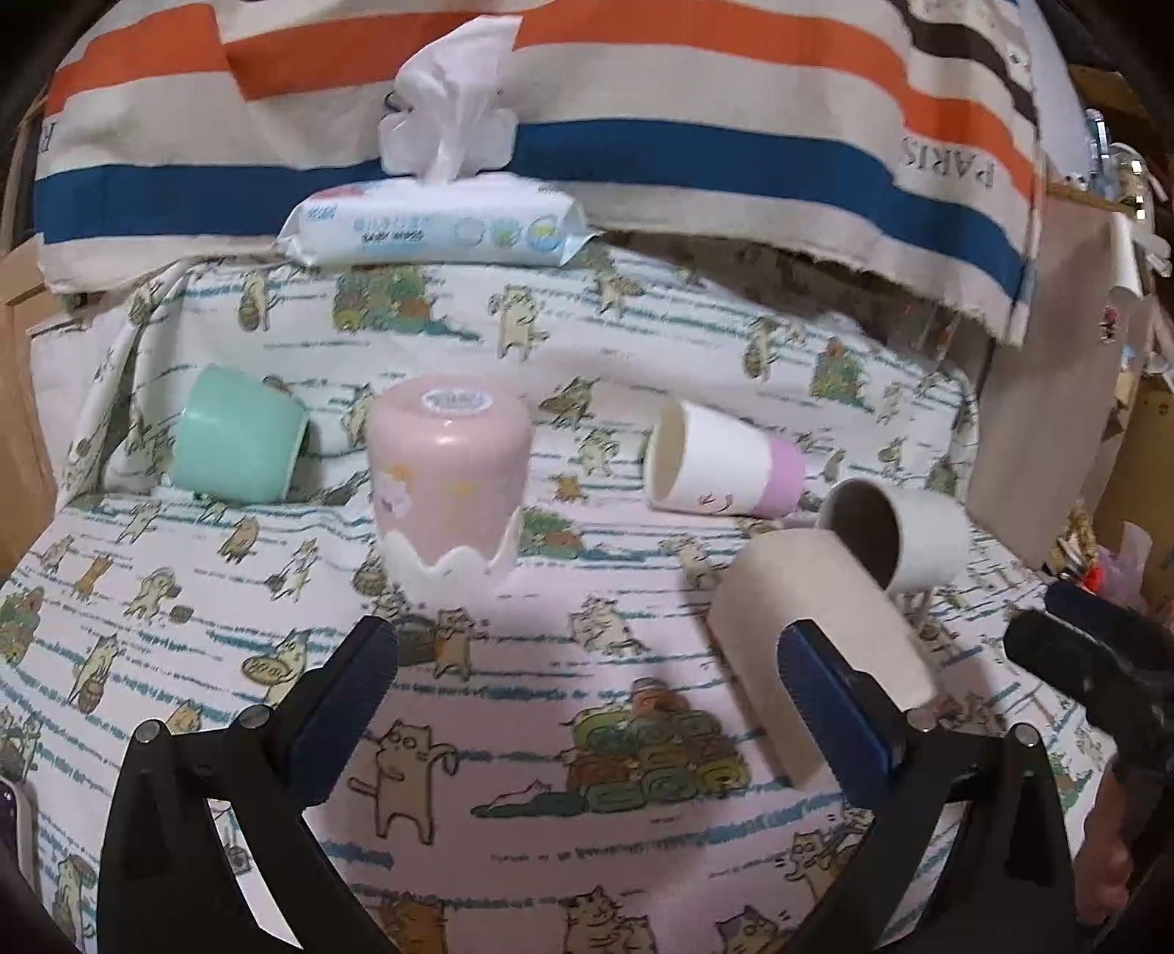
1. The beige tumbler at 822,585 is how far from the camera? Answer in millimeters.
Estimated at 168mm.
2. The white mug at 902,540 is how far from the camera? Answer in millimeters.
Estimated at 213mm.
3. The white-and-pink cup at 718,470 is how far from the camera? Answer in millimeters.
Estimated at 290mm.
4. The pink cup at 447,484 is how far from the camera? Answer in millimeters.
Estimated at 187mm.
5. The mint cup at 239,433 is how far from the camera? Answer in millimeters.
Estimated at 227mm.
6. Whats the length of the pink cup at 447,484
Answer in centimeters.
Maybe 12.1cm.
